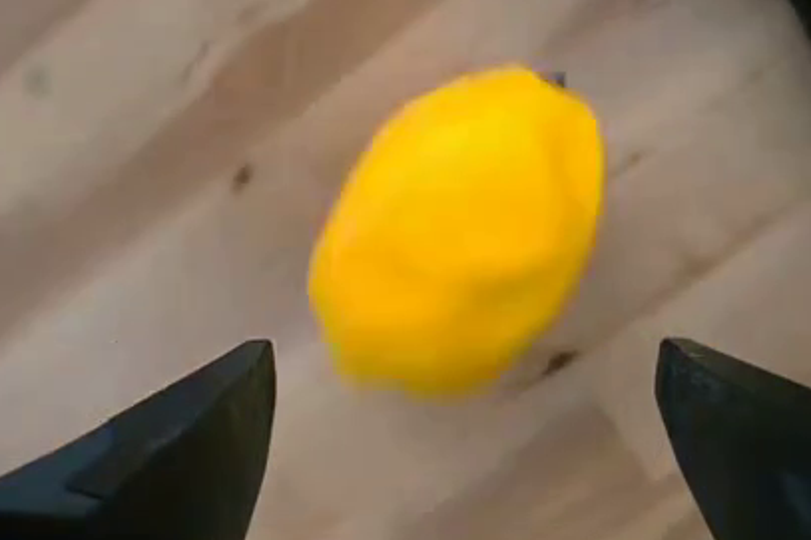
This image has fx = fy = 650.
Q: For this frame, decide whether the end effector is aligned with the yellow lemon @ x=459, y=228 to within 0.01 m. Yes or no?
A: No.
